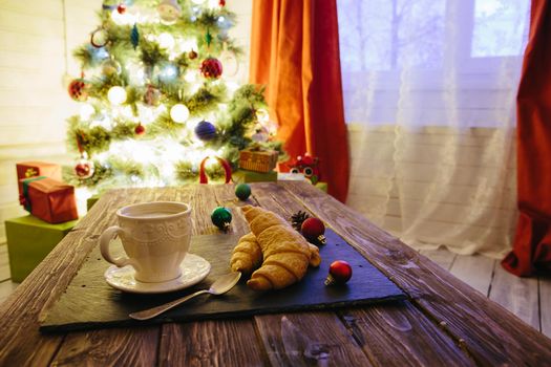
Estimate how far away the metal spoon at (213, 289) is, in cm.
57.8
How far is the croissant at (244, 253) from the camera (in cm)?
65.3
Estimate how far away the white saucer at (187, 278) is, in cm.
61.5
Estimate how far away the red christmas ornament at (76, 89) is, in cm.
221.3
